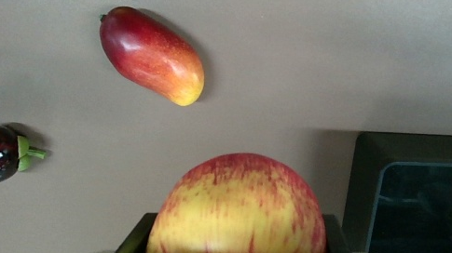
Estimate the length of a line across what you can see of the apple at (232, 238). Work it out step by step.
True size ≈ 6.1 cm
Edge pixels: (149, 238), (324, 238)
Size in pixels = 324 - 149 = 175 px
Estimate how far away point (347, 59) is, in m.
0.418
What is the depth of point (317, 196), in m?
0.470
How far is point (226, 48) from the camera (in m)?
0.407
